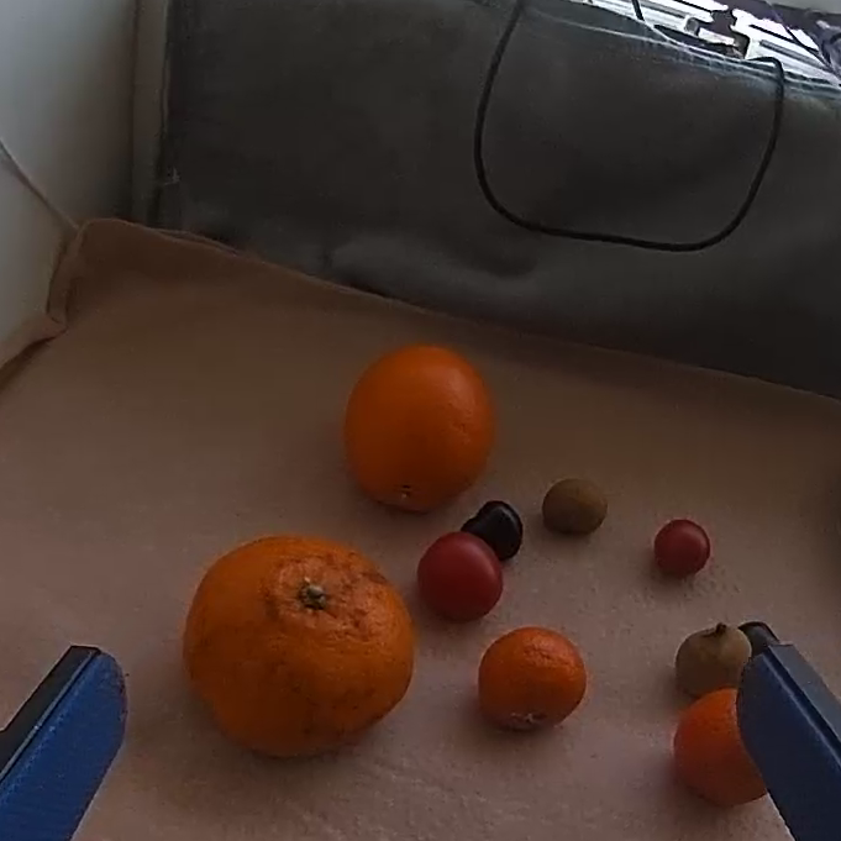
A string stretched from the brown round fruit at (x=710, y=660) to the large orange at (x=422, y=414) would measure 14.9 centimetres.
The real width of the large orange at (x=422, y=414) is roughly 6.3 centimetres.
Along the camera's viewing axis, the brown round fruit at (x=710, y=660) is 26.3 centimetres out.
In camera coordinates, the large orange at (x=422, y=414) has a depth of 30.5 centimetres.
